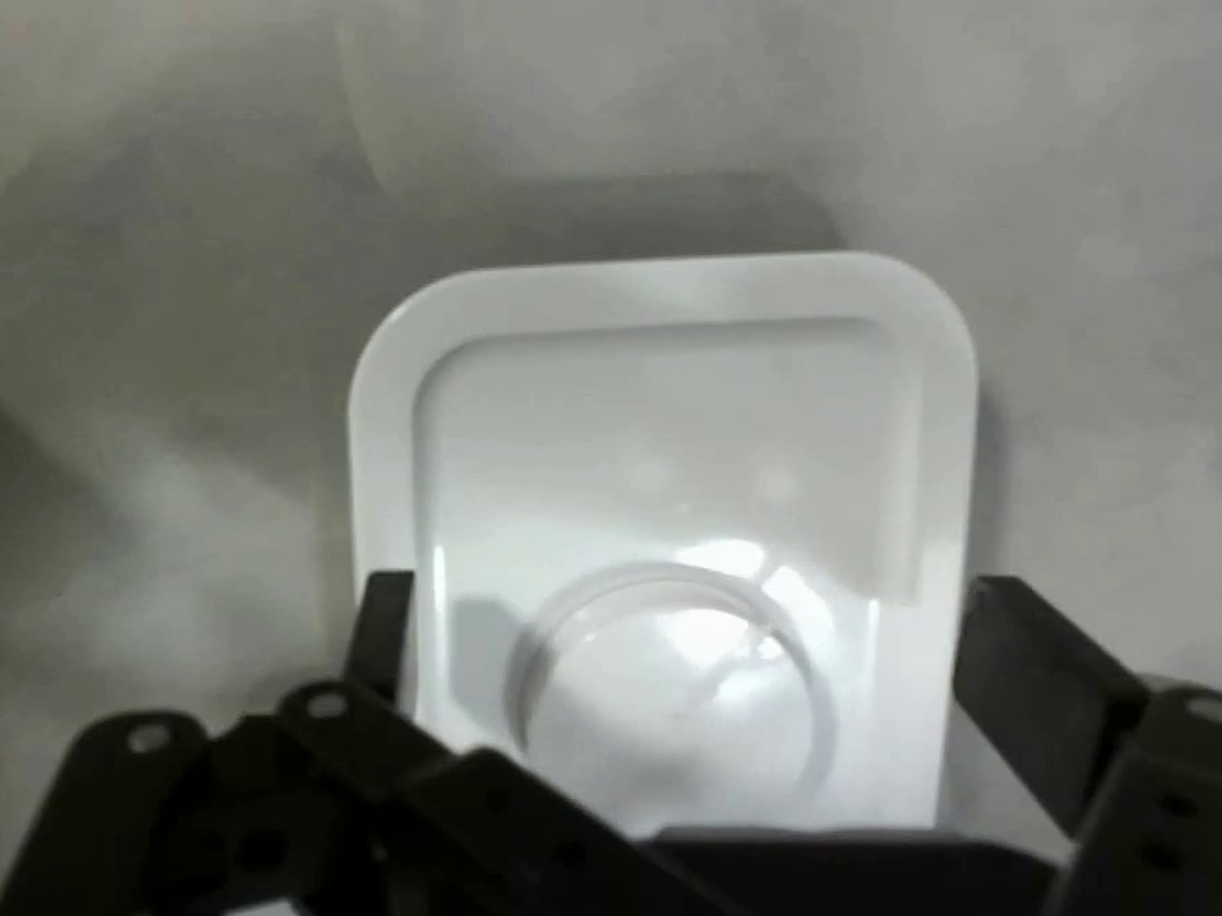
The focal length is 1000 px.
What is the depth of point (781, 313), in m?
0.160
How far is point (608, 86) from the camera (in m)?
0.177
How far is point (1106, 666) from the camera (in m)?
0.128
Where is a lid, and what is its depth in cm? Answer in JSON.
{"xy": [662, 434], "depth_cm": 16.6}
